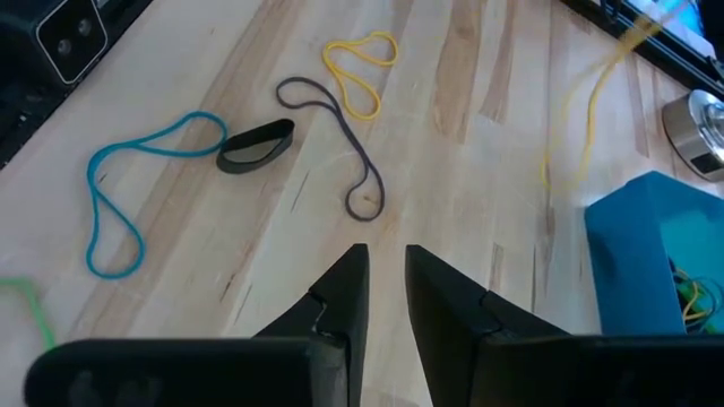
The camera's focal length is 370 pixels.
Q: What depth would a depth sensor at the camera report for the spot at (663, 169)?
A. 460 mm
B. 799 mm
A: A
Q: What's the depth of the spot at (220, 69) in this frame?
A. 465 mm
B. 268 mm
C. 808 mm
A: B
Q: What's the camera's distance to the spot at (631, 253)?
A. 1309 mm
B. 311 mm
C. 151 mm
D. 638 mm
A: B
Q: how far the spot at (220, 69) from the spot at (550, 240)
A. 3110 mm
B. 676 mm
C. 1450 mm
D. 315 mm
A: D
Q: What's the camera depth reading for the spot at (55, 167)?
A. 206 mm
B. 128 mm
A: A
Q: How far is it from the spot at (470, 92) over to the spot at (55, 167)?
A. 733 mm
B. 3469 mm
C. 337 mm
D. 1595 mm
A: C
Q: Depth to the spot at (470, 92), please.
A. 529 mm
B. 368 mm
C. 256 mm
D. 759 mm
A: B
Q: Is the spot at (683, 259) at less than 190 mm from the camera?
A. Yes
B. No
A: B
